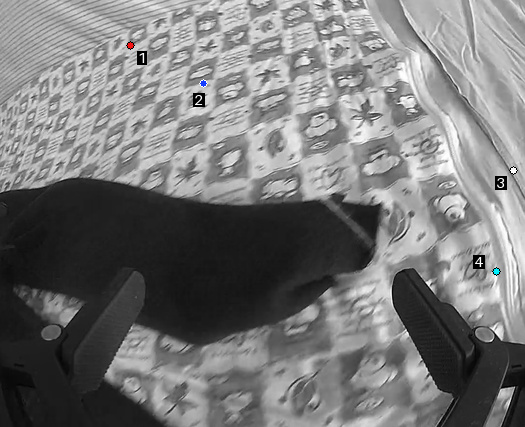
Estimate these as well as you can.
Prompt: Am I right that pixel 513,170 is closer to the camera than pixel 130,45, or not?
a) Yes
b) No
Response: a

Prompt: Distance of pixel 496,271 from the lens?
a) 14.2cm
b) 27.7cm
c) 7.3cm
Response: a

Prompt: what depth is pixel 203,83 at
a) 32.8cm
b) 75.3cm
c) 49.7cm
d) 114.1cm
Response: a

